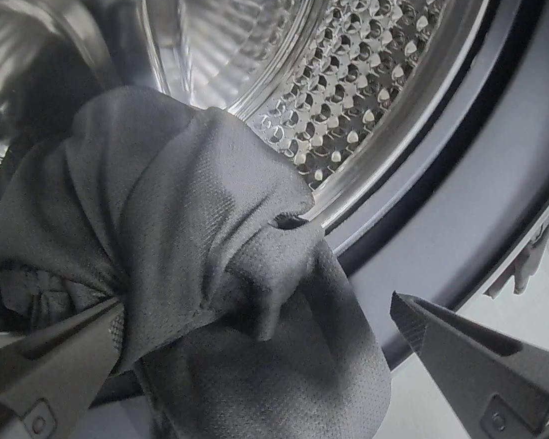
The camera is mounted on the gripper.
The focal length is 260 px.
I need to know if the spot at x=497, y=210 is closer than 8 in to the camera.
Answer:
yep
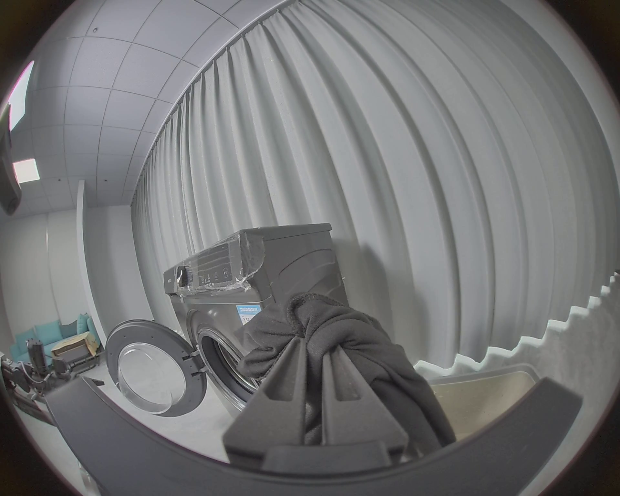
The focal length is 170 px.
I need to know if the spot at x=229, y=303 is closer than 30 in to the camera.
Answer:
yep
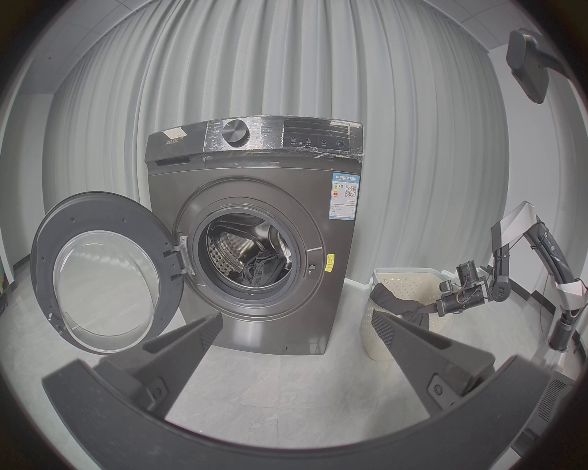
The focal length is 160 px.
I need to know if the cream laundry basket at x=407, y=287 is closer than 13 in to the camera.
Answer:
nope
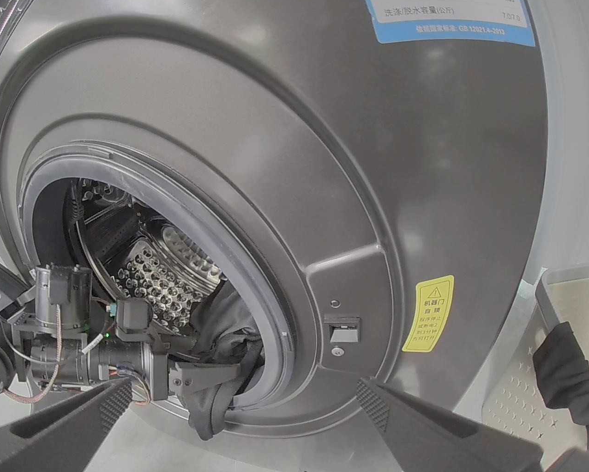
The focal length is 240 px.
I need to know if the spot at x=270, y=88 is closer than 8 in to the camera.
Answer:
yep
